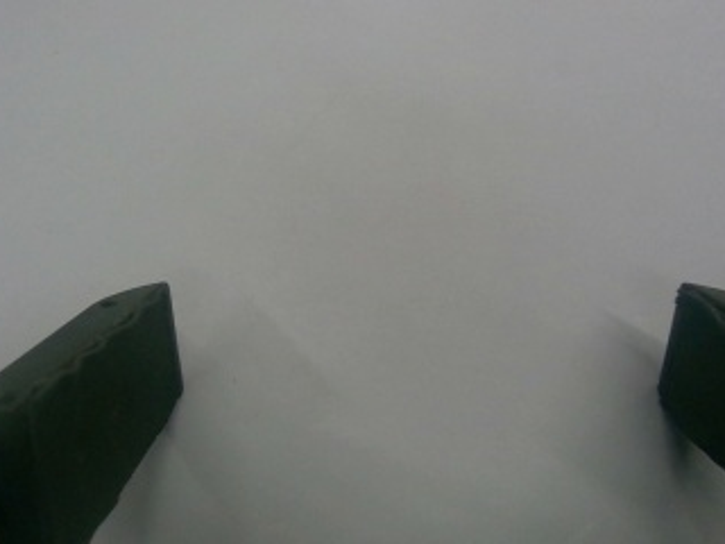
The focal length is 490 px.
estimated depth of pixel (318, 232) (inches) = 4.3
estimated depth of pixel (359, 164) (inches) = 4.6
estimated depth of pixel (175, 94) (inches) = 5.1
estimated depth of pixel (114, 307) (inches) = 3.0
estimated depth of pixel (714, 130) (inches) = 4.7
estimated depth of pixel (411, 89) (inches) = 5.1
